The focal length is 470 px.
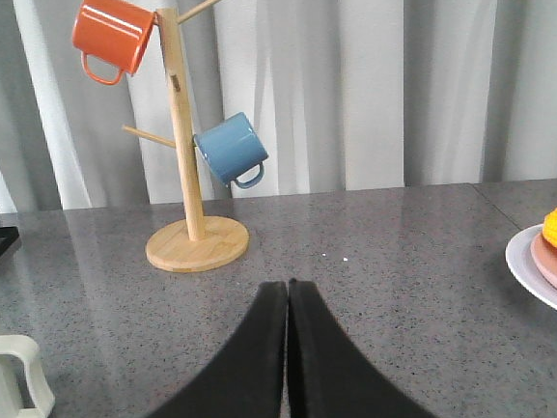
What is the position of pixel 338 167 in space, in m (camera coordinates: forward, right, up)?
(0.779, 0.098, 0.068)

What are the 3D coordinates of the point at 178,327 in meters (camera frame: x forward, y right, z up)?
(0.478, -0.100, -0.118)

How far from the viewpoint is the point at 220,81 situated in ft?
2.36

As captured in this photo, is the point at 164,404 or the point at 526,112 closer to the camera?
the point at 164,404

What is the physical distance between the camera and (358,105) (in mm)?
720

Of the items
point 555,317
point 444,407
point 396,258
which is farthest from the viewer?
point 396,258

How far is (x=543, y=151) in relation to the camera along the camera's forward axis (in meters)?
0.75

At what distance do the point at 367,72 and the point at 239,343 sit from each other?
2.195ft

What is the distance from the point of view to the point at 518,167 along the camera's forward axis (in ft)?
2.56

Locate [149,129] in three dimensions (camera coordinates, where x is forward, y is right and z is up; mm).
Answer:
(720, -195, 119)

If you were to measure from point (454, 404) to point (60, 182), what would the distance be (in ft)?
2.10

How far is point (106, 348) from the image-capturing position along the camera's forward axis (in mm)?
457

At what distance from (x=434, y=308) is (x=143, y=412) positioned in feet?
0.95

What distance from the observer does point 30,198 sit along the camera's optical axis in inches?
30.86

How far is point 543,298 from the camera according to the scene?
42.7 centimetres

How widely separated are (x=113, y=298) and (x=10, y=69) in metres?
0.41

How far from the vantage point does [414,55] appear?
707 mm

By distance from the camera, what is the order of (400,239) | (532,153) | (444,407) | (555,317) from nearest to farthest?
(444,407) → (555,317) → (400,239) → (532,153)

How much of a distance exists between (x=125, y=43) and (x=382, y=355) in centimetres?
39.8

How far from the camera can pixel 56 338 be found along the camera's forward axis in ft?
1.55

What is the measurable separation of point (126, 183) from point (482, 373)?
0.60m

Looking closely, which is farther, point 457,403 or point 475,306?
point 475,306

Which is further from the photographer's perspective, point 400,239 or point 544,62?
point 544,62
